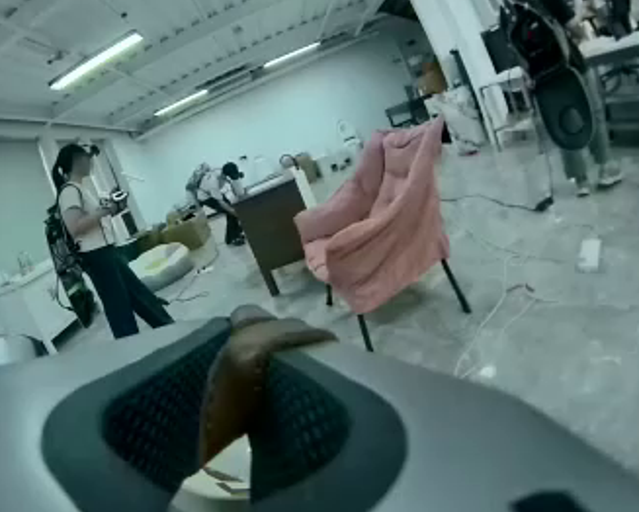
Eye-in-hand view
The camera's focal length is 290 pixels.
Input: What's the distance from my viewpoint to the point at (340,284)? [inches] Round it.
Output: Approx. 50 in
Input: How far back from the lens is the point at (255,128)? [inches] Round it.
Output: Approx. 183 in
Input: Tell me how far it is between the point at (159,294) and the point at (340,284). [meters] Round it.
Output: Approx. 2.50 m
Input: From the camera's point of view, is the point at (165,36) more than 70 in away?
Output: Yes
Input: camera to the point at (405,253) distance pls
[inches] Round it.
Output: Approx. 49 in
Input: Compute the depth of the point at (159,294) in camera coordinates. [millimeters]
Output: Approx. 2969 mm
